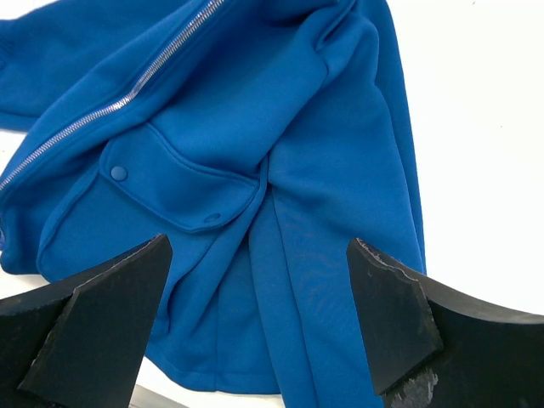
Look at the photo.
[INFO] est. distance pixel [362, 130] to pixel [123, 140] (centimetres): 23.2
[INFO] range to pixel [362, 130] (centimetres): 30.9
[INFO] farther object (pixel [66, 376] | pixel [399, 19]): pixel [399, 19]
